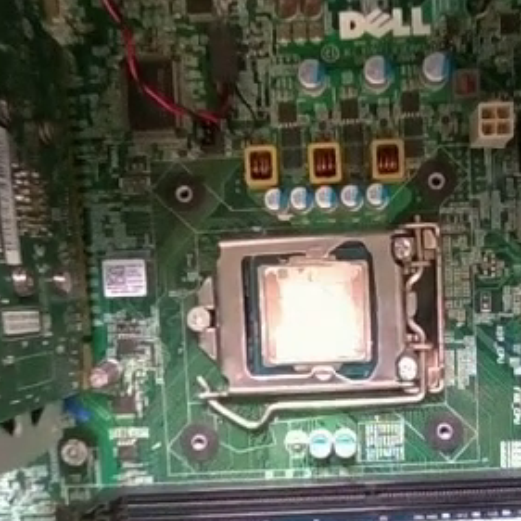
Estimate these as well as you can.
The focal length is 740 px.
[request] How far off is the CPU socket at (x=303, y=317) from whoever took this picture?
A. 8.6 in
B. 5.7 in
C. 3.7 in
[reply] A.
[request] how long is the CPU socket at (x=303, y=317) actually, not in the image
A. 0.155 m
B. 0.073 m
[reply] B.
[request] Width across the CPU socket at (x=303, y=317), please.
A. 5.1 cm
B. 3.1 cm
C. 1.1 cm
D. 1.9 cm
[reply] A.
